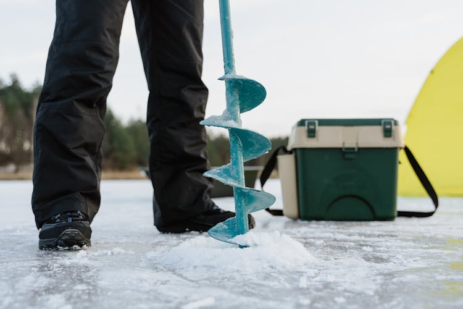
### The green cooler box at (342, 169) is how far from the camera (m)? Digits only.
2.372

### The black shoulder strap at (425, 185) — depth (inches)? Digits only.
91.7

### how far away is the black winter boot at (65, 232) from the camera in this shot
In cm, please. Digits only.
172.1

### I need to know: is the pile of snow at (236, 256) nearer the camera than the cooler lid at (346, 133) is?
yes

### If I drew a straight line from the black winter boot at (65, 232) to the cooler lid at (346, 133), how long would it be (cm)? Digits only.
103.1

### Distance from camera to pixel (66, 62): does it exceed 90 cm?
yes

